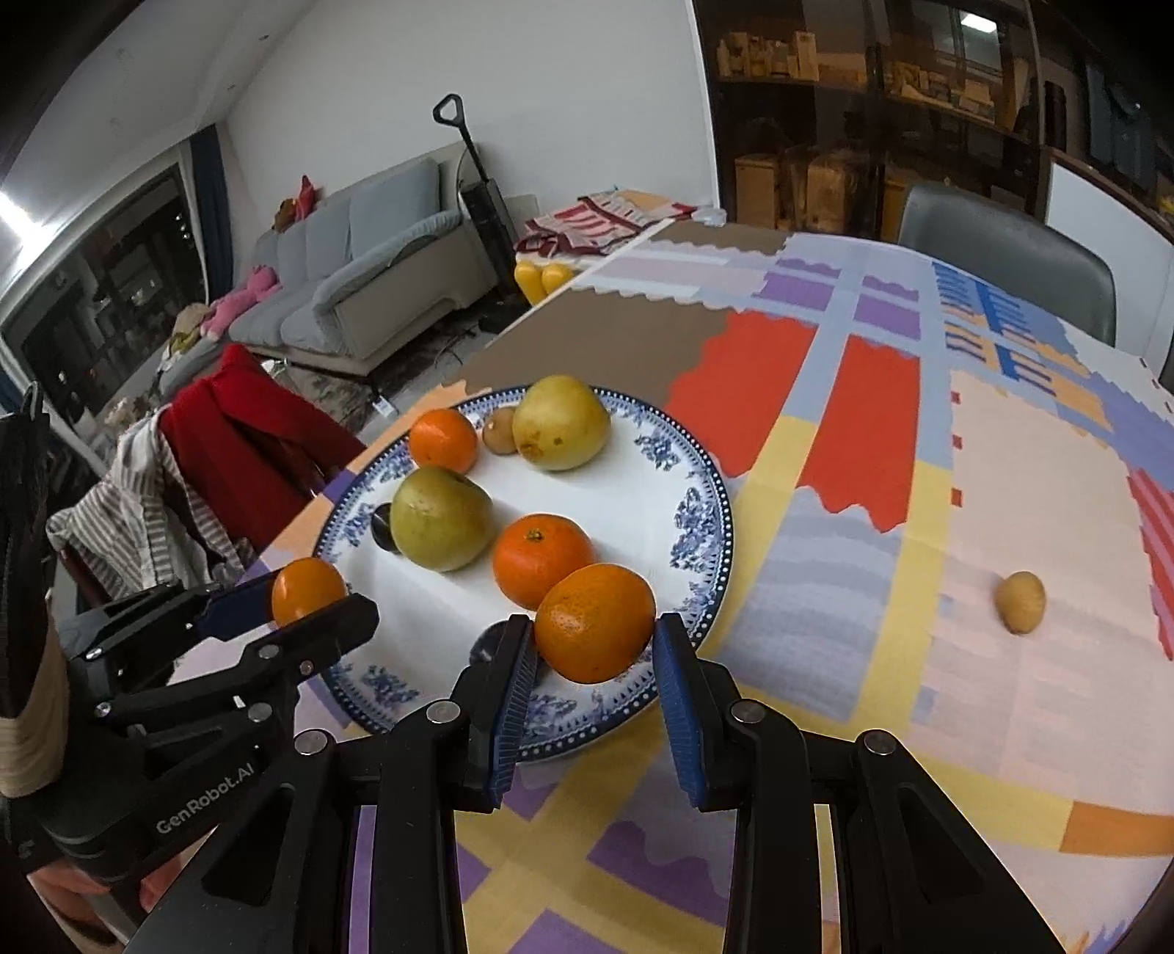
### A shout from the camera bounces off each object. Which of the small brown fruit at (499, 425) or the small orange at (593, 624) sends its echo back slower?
The small brown fruit

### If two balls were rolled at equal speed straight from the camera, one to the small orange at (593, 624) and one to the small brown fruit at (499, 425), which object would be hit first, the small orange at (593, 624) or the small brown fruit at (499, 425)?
The small orange

